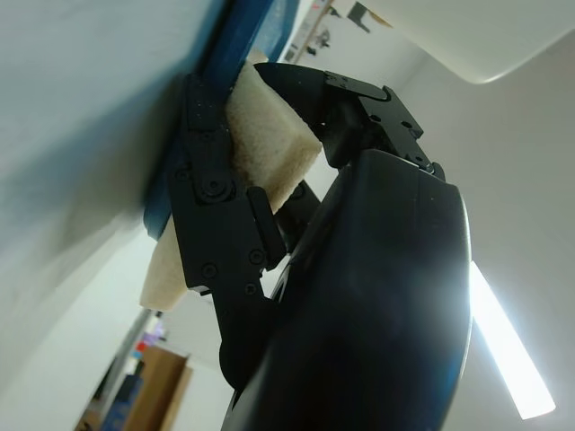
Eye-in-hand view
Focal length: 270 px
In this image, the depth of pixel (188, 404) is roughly 112.2in.
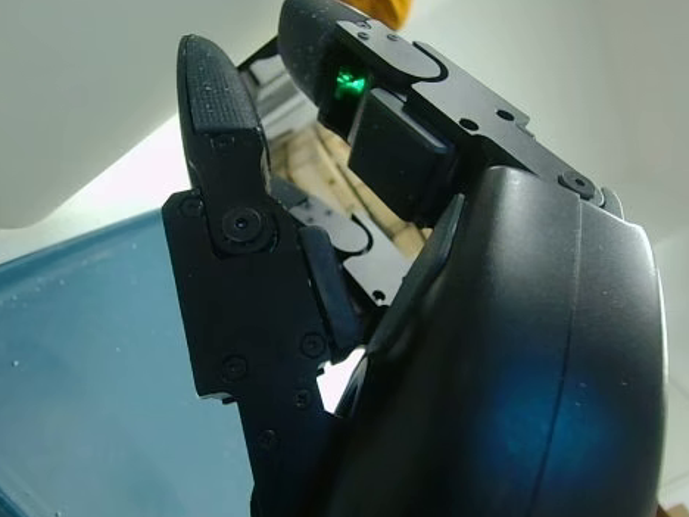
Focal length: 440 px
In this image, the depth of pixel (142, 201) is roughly 12.0in.
